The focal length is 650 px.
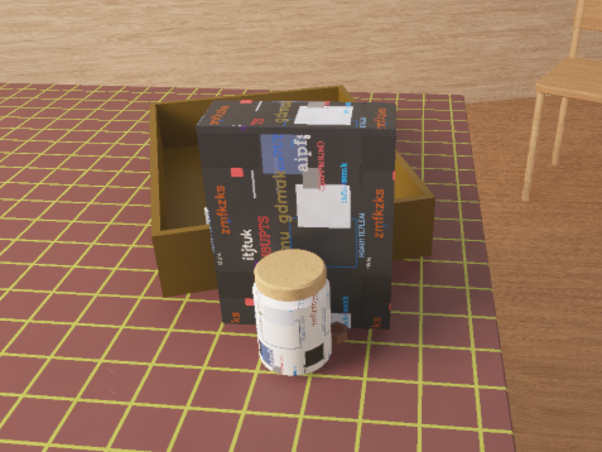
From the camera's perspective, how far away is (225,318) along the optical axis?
2.108 ft

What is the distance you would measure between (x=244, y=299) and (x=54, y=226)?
1.085 feet

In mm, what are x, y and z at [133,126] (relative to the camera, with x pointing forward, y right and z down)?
(1115, -282, -167)

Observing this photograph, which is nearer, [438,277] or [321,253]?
[321,253]

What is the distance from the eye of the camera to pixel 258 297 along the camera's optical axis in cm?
54.8

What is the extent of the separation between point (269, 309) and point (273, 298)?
1.2cm

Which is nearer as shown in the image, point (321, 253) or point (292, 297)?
point (292, 297)

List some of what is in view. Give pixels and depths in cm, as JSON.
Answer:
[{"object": "jar", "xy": [293, 312], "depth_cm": 53.5}, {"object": "box", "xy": [302, 198], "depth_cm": 56.3}]

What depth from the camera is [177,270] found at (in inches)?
26.66

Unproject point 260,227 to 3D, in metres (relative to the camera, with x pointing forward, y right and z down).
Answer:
(0.584, -0.036, 0.002)

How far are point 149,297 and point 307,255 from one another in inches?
8.36

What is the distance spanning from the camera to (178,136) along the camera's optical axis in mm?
1017

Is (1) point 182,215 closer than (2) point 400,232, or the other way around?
(2) point 400,232

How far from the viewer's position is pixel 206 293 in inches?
27.26

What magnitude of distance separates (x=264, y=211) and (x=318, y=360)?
0.140 metres

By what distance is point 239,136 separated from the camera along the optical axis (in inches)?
21.31

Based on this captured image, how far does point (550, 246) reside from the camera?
2161 millimetres

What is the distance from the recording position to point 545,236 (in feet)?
7.278
